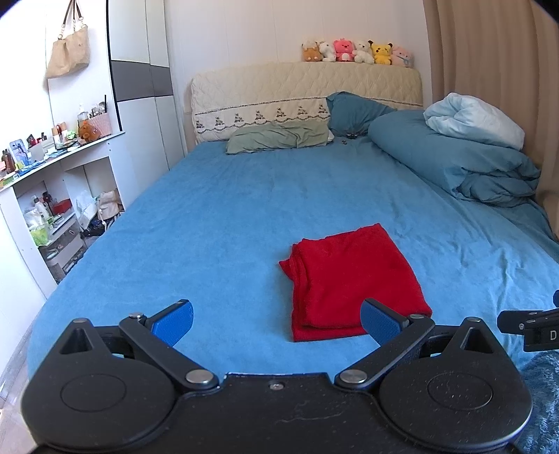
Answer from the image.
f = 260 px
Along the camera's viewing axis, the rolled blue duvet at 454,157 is 72.1 centimeters out.
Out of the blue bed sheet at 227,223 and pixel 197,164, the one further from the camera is pixel 197,164.
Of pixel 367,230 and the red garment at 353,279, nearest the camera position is the red garment at 353,279.
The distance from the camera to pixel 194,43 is 161.9 centimeters.
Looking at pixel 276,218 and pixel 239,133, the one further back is pixel 239,133.
